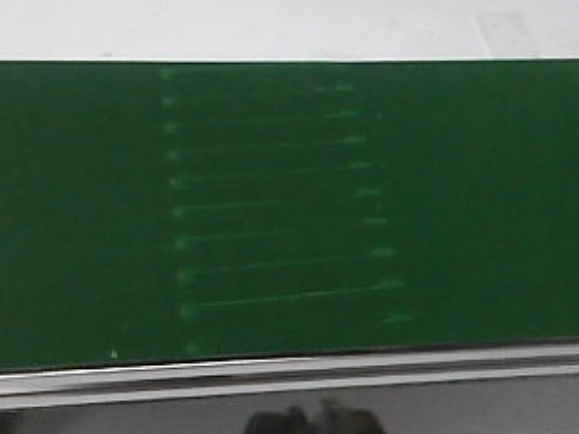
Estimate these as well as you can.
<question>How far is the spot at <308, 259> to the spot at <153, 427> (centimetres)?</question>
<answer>~9.2 centimetres</answer>
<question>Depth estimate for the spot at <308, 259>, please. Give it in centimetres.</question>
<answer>~34.6 centimetres</answer>
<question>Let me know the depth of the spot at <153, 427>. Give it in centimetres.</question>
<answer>~37.0 centimetres</answer>
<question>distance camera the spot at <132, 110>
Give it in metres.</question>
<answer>~0.388 metres</answer>
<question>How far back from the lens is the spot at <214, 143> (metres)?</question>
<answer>~0.381 metres</answer>
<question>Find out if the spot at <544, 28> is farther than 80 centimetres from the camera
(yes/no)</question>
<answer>no</answer>
